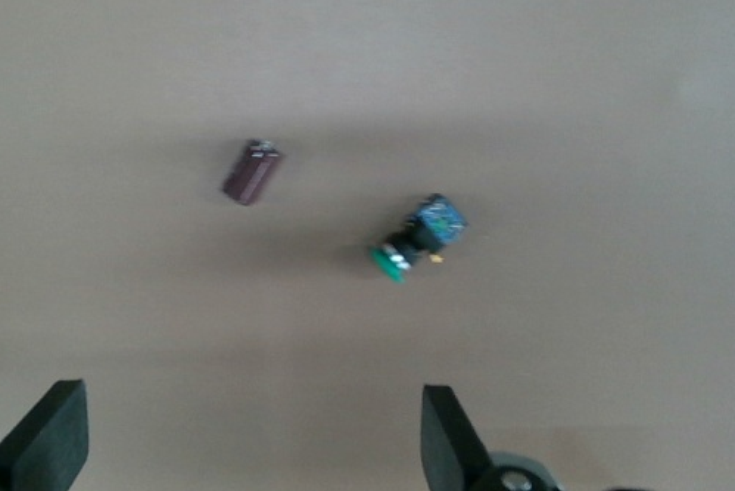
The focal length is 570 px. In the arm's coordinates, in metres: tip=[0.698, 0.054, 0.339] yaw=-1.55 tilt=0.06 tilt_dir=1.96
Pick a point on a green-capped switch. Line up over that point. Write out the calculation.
Green-capped switch: pixel (417, 238)
Spot straight below the gripper: (302, 203)
Error right in the picture ≈ 0.095 m
Error up in the picture ≈ -0.026 m
Picture right, in the arm's axes = (cos(yaw), sin(yaw)) = (cos(-1.55), sin(-1.55)) = (0.021, -1.000)
Picture up, in the arm's axes = (-sin(yaw), cos(yaw)) = (1.000, 0.021)
Move = error right × picture right + error up × picture up = 0.095 × (0.021, -1.000) + (-0.026) × (1.000, 0.021) = (-0.024, -0.096) m
New position = tip + move = (0.698, 0.054) + (-0.024, -0.096) = (0.674, -0.042) m
Distance to move = √((-0.024)² + (-0.096)²) = 0.099 m
Already lined up (within 0.02 m)? 0.099 ≥ 0.02, so no
